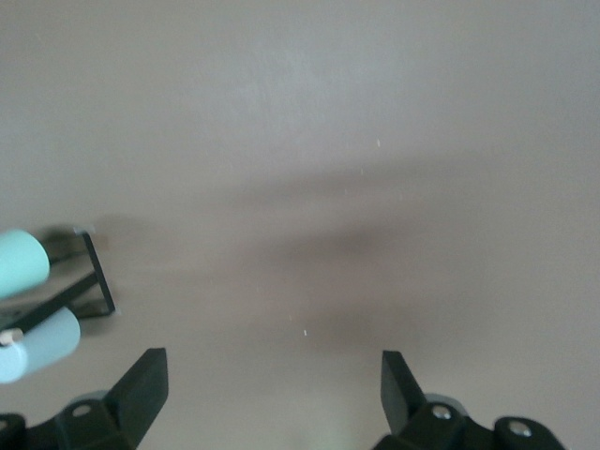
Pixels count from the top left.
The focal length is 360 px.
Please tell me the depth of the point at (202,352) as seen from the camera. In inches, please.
I'd say 22.5in.
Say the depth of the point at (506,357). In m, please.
0.558m from the camera.
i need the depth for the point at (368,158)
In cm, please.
48.2cm from the camera.
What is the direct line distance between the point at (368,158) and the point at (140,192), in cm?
Close to 31.8cm.
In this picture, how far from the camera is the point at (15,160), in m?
It's about 0.498m away.
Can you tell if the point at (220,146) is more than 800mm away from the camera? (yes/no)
No.
